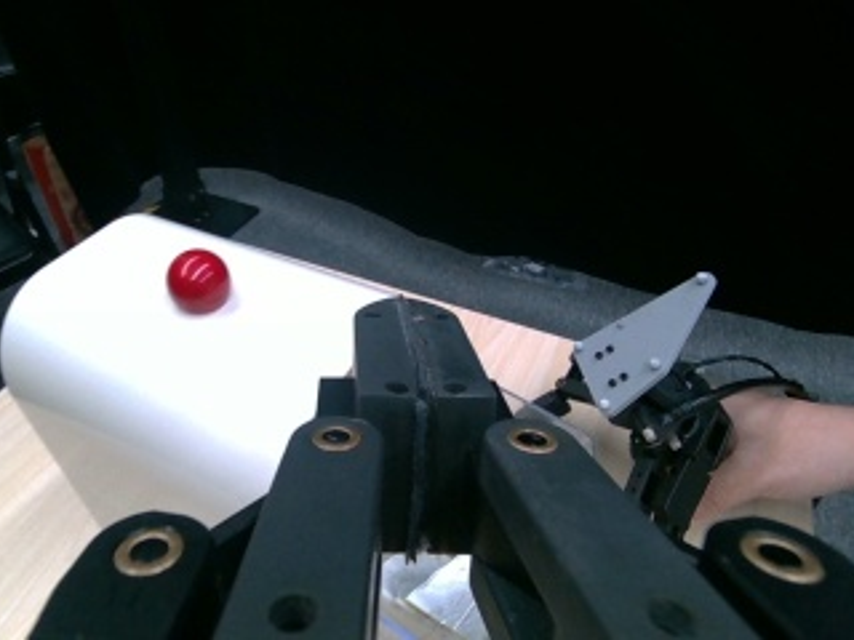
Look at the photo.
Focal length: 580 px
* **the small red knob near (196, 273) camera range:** 23 centimeters.
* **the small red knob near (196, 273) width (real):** 2 centimeters.
